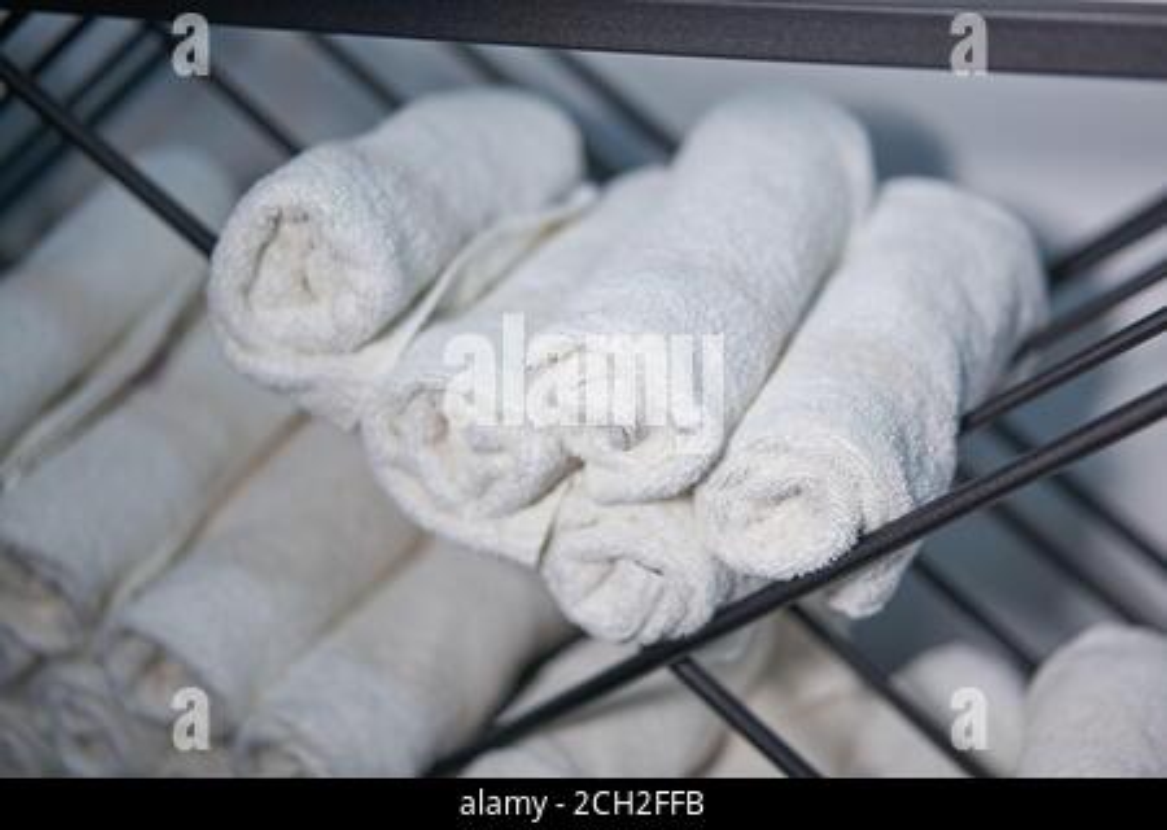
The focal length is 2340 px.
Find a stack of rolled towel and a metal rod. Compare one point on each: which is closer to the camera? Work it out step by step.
Stack of rolled towel: pixel (553, 333), depth ≈ 111.7 cm
Metal rod: pixel (888, 691), depth ≈ 135.2 cm
Comparison: 111.7 < 135.2
Answer: stack of rolled towel
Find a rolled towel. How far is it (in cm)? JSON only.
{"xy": [877, 387], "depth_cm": 116.6}
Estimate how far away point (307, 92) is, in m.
1.72
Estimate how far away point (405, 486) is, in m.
1.20
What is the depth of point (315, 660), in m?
1.35
